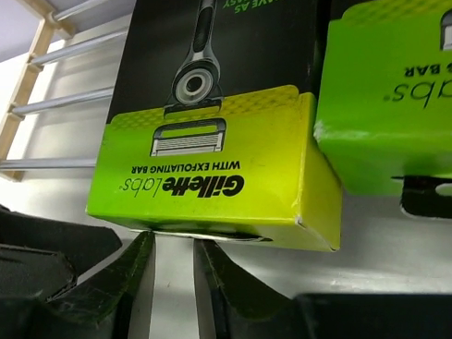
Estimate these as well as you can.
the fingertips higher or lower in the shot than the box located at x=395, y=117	lower
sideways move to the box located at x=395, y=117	6.5 centimeters to the right
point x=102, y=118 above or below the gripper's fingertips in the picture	above
